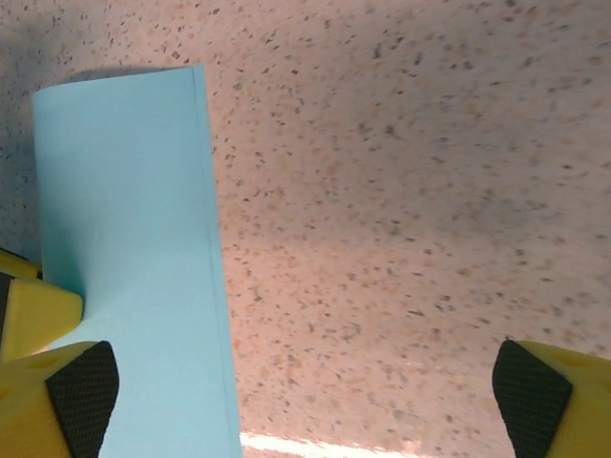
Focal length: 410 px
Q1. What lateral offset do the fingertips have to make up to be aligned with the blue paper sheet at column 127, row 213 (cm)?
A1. 8.6 to the left

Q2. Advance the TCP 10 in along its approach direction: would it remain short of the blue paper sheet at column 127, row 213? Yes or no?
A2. no

